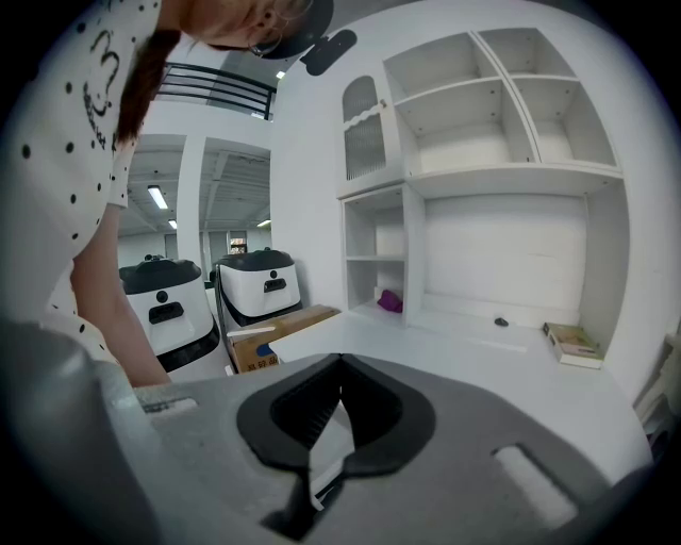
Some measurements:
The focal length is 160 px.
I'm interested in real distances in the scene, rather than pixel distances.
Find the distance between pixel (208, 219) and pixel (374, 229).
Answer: Around 574.1 cm, point to point.
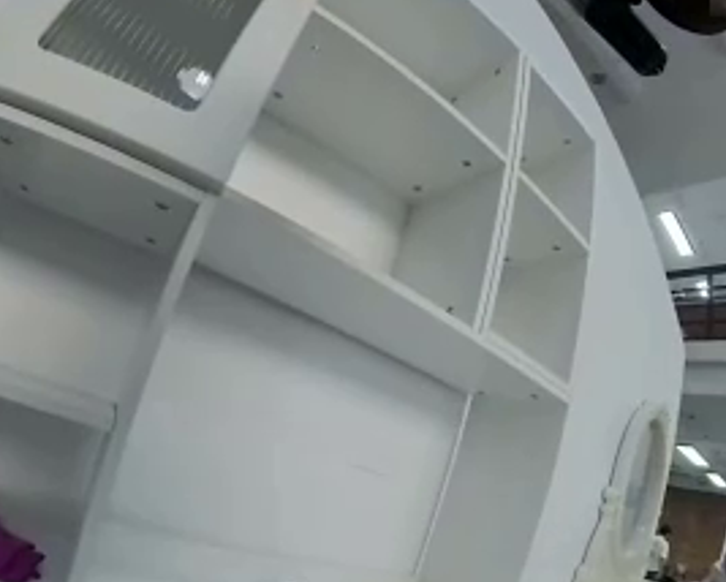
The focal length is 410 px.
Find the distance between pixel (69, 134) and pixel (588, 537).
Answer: Around 171.9 cm, point to point.
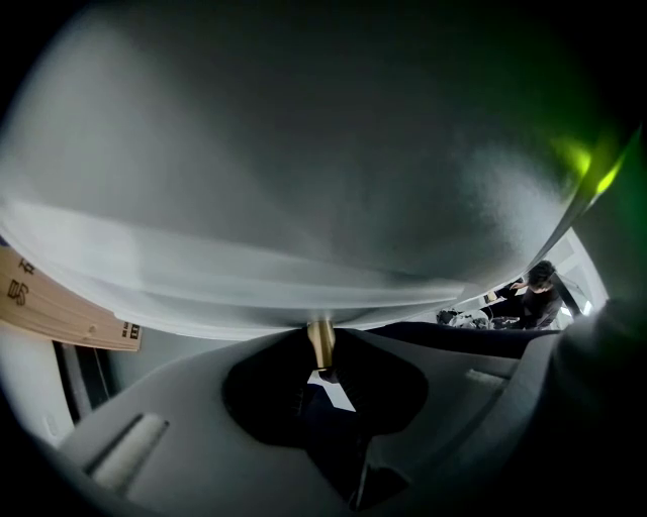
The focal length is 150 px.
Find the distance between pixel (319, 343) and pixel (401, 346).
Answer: Around 5.2 cm, point to point.
